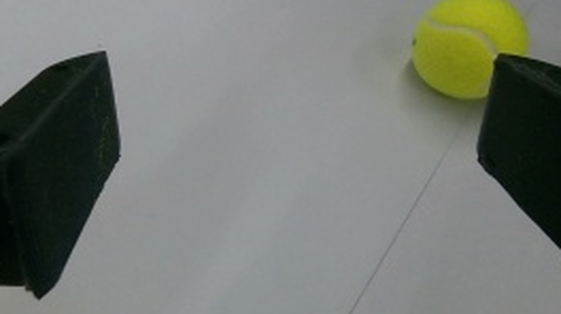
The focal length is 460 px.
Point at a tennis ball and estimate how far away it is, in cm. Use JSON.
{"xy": [470, 28], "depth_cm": 26.0}
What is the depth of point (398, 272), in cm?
22.7
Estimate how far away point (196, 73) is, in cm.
28.0
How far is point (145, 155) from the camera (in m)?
0.241
